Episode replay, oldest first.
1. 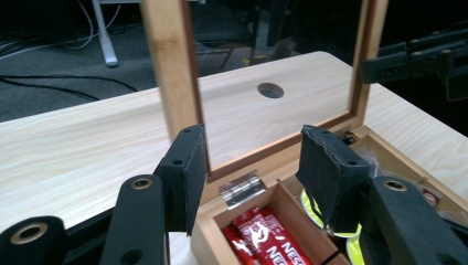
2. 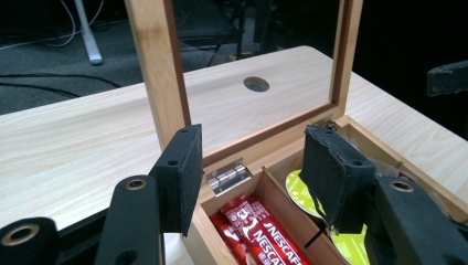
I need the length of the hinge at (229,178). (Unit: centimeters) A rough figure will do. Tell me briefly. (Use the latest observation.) I make the hinge at (229,178) about 4 cm.
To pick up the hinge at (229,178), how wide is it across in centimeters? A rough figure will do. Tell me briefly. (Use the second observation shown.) Best guess: 2 cm.
